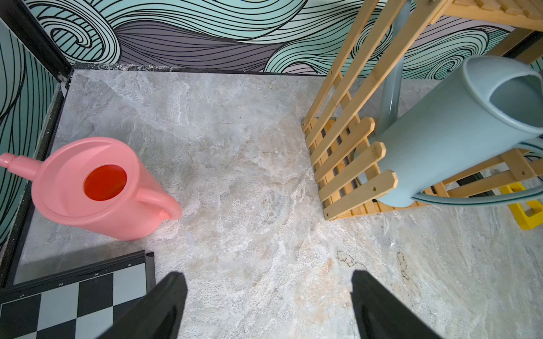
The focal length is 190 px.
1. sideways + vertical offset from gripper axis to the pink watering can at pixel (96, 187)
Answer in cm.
Left 19.2 cm, down 2.2 cm
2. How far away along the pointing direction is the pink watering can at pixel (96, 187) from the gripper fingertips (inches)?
~4.8 in
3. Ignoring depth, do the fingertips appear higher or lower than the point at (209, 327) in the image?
Higher
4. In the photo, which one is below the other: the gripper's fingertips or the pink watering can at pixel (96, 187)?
The gripper's fingertips
